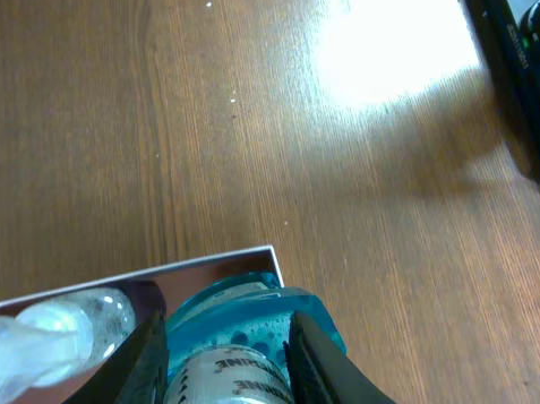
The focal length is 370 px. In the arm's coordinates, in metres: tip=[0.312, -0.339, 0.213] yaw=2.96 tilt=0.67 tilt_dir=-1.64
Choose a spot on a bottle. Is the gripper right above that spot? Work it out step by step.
Bottle: at (13, 353)
Spot straight below the gripper: (228, 330)
Error right in the image ≈ -0.094 m
Error up in the image ≈ -0.019 m
Image right, in the arm's axes = (cos(yaw), sin(yaw)) = (cos(2.96), sin(2.96)) = (-0.984, 0.181)
Image up, in the arm's axes = (-sin(yaw), cos(yaw)) = (-0.181, -0.984)
Move = error right × image right + error up × image up = -0.094 × (-0.984, 0.181) + (-0.019) × (-0.181, -0.984) = (0.096, 0.002) m
New position = tip + move = (0.312, -0.339) + (0.096, 0.002) = (0.408, -0.337) m
Length of the move = √(0.096² + 0.002²) = 0.096 m
Lined up (within 0.02 m)? 0.096 ≥ 0.02, so no
